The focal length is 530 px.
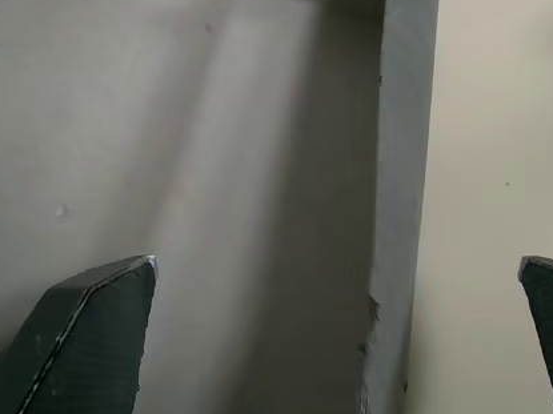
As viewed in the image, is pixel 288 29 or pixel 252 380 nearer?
pixel 252 380

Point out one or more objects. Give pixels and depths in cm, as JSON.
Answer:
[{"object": "case", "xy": [264, 238], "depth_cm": 12.8}]

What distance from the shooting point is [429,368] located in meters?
0.11

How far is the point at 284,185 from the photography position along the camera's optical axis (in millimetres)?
137

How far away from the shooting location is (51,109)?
0.14 metres

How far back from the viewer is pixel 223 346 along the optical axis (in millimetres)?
111

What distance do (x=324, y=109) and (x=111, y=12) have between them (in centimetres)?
7.3

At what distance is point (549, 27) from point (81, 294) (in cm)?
17.3

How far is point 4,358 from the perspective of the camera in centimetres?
6.4

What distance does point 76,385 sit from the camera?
6.7 cm

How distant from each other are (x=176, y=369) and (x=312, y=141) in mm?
71

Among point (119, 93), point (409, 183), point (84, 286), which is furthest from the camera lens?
point (119, 93)

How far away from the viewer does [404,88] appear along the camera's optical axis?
0.382ft

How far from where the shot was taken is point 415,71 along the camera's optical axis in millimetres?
120

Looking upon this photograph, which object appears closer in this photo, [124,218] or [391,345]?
[391,345]

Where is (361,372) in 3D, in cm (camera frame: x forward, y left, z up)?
(8.3, -1.4, -2.7)

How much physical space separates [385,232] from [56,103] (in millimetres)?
95

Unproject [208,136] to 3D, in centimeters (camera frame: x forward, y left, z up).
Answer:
(14.4, 1.8, 1.9)
